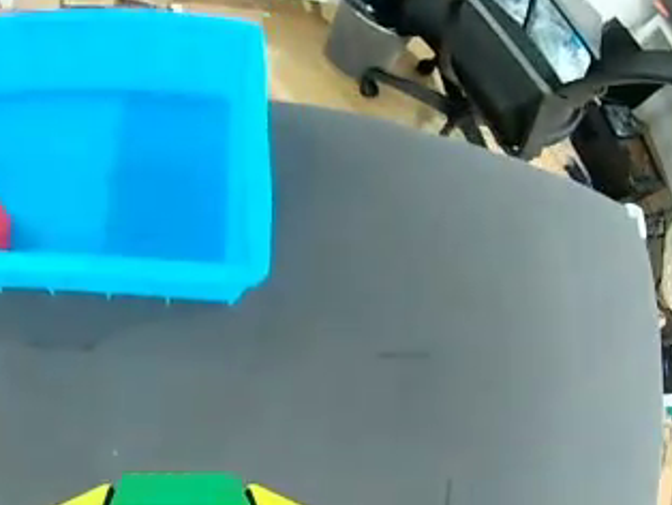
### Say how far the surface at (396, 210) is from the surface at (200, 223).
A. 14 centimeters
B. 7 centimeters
A. 14 centimeters

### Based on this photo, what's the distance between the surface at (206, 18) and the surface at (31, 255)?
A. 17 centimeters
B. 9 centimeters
A. 17 centimeters

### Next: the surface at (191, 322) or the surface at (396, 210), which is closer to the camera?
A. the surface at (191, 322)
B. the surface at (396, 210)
A. the surface at (191, 322)

